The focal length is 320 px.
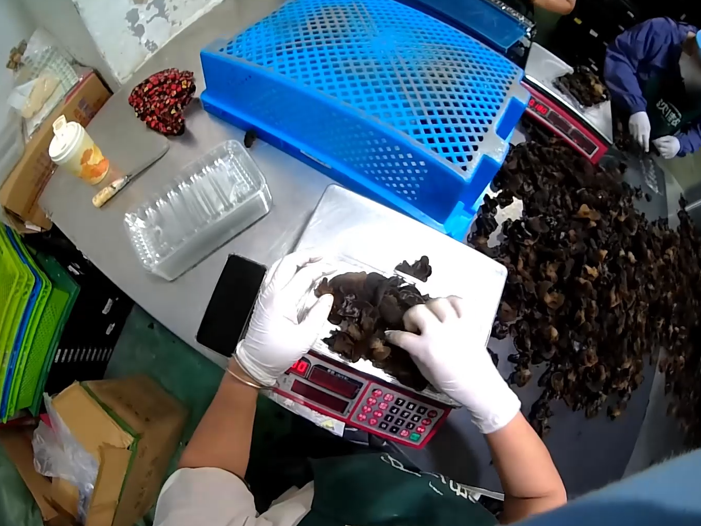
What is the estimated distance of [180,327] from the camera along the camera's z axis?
47.0cm

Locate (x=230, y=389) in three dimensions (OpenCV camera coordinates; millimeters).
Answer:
(-123, 127, 290)

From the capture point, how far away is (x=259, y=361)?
0.285 meters

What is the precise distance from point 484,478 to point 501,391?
0.310 meters

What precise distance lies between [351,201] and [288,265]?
0.160 m

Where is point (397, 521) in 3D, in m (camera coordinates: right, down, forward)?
(0.039, 0.217, 0.201)

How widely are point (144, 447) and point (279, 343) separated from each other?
89.4 centimetres

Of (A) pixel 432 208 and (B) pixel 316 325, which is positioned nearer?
(B) pixel 316 325

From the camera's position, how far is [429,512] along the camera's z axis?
0.220 m

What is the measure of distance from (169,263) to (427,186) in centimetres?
41.2

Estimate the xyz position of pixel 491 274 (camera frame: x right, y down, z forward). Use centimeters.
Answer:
(20.3, 1.5, 42.6)

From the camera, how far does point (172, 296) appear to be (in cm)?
49.1

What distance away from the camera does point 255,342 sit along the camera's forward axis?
0.953ft

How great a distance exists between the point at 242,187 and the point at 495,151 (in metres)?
0.396

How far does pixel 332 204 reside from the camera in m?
0.434

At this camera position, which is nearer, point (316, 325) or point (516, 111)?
point (316, 325)

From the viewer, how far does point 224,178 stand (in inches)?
18.83

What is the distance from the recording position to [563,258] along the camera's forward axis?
1.595ft

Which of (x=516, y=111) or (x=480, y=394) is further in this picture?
(x=516, y=111)

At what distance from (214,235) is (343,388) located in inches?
11.91

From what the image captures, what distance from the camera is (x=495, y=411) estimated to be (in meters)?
0.282
